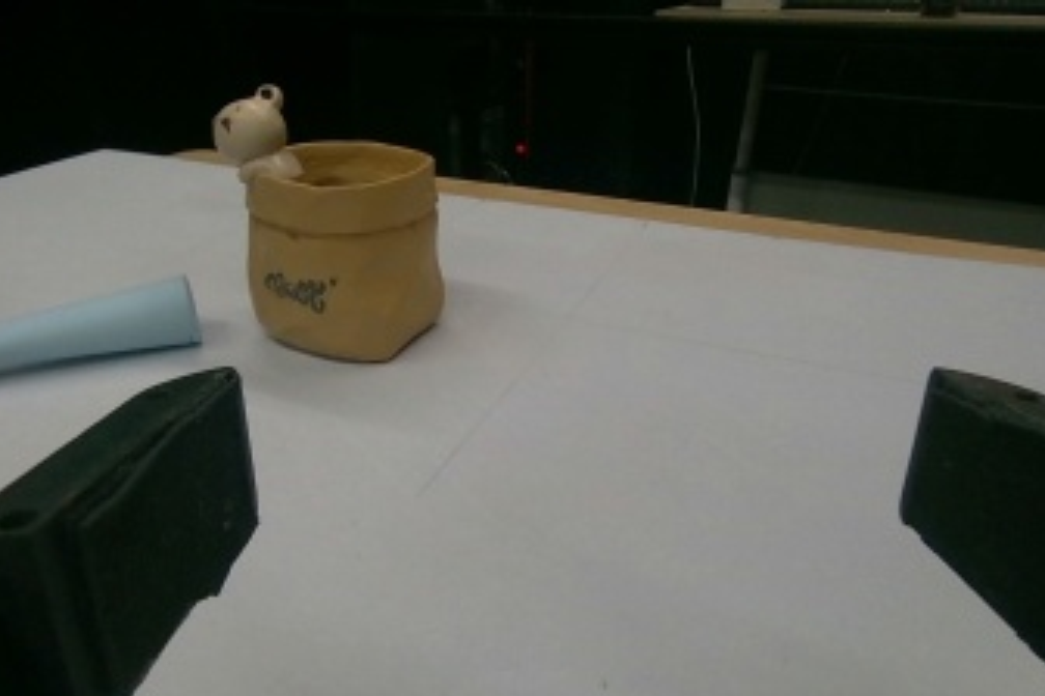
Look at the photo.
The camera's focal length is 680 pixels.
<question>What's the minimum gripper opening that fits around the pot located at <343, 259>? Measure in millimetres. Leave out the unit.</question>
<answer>76</answer>
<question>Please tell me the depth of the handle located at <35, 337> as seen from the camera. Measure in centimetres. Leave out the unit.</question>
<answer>27.9</answer>
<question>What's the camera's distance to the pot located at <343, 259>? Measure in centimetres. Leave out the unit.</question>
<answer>26.1</answer>
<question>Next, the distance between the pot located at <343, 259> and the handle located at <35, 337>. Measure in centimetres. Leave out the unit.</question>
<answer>13.7</answer>
